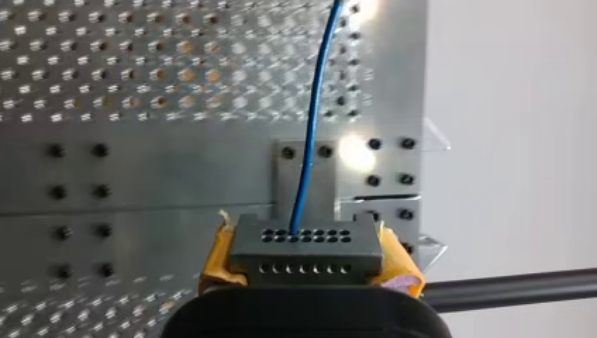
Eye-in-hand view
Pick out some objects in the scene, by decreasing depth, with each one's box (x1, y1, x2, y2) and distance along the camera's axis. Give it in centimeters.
1. black rod: [424, 269, 597, 313], 43.1 cm
2. clear plastic piece: [417, 234, 448, 272], 38.8 cm
3. clear plastic piece: [422, 117, 452, 152], 37.5 cm
4. metal bracket: [275, 141, 337, 224], 34.3 cm

